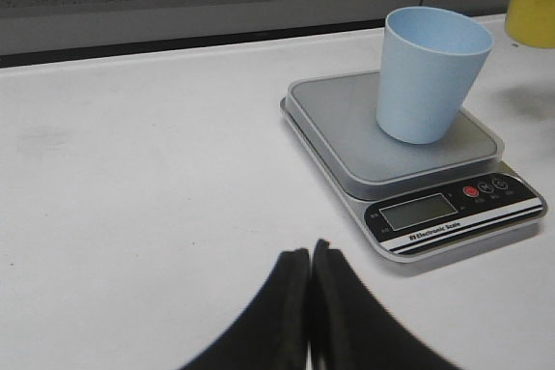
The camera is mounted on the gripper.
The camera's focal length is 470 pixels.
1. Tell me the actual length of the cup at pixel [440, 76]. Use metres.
Around 0.101 metres long.
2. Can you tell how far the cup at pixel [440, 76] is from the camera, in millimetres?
Somewhere near 318 millimetres.
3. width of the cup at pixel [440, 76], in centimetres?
The cup at pixel [440, 76]: about 6.5 centimetres.
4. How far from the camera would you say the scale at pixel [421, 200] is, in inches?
13.6 inches from the camera.
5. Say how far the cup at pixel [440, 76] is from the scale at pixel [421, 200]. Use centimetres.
~8.9 centimetres
